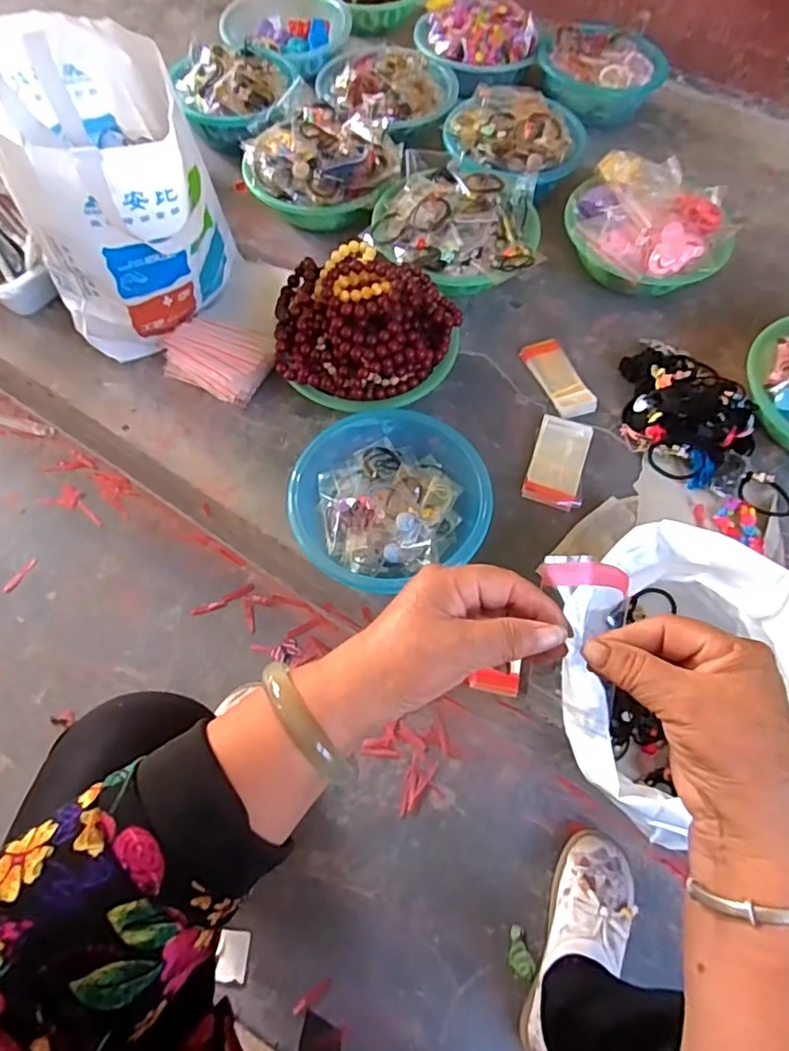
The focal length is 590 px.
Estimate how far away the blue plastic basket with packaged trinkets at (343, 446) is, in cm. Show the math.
Edge pixels: (286, 502), (494, 502)
Actual size ~ 24.9 cm
Size in pixels = 494 - 286 = 208 px
Distance = focal length * actual size / size in pixels = 590 * 24.9 / 208 = 70.6 cm
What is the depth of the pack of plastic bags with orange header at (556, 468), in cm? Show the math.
Edge pixels: (571, 420), (548, 506)
Actual size ~ 11.4 cm
Size in pixels = sqrt((571 - 548)**2 + (506 - 420)**2) = 89 px
Distance = focal length * actual size / size in pixels = 590 * 11.4 / 89 = 75.6 cm
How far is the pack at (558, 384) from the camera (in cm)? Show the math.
Edge pixels: (535, 342), (585, 415)
Actual size ~ 12.3 cm
Size in pixels = sqrt((585 - 535)**2 + (415 - 342)**2) = 88 px
Distance = focal length * actual size / size in pixels = 590 * 12.3 / 88 = 82.5 cm
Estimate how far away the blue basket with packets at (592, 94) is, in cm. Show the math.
Edge pixels: (538, 67), (669, 67)
Actual size ~ 24.0 cm
Size in pixels = 669 - 538 = 131 px
Distance = focal length * actual size / size in pixels = 590 * 24.0 / 131 = 108.1 cm
